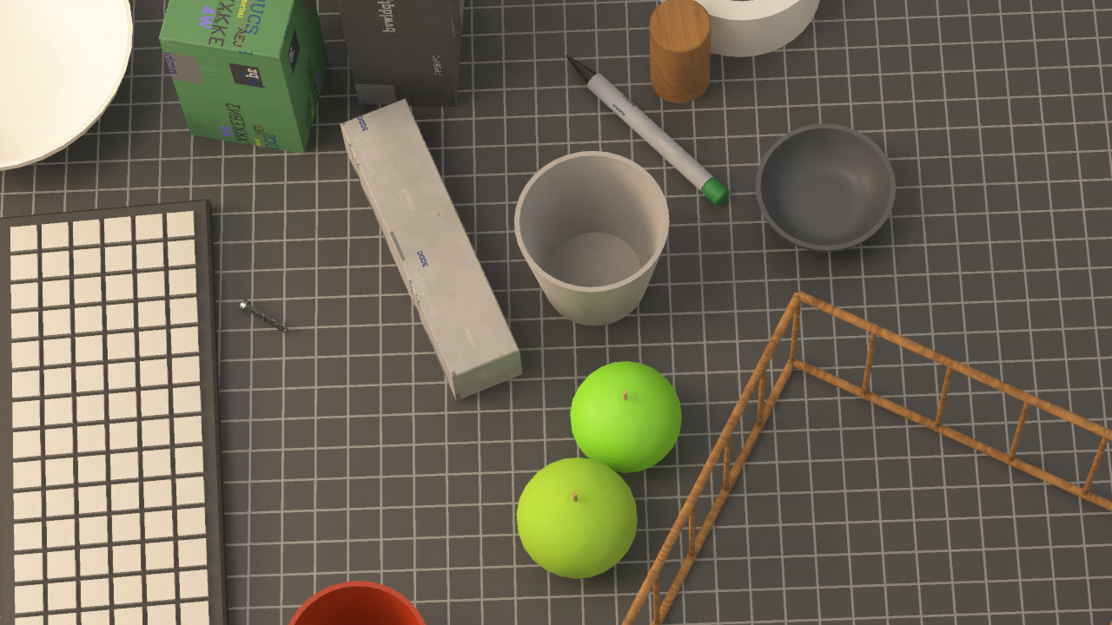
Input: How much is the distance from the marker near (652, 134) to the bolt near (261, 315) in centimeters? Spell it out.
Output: Twenty-six centimetres.
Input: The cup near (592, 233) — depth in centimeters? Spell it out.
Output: One hundred eighty-three centimetres.
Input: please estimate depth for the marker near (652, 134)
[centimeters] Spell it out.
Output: One hundred eighty-four centimetres.
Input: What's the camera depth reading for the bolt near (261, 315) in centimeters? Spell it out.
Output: One hundred eighty-one centimetres.
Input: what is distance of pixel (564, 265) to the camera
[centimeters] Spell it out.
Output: One hundred eighty-two centimetres.
